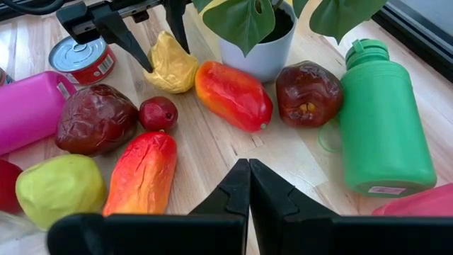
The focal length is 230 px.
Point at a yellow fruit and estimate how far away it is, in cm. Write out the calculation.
Position in the image: (171, 65)
Edges: (159, 89), (182, 48)
Size in the image = sqrt((182 - 159)^2 + (89 - 48)^2) = 47 px
Real size: about 5.9 cm
Distance from the camera = focal length * real size / size in the image = 230 * 5.9 / 47 = 28.9 cm
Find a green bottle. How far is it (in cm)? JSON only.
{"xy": [382, 120], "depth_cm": 22.2}
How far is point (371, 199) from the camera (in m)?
0.24
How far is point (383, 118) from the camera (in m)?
0.22
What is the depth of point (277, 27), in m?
0.27
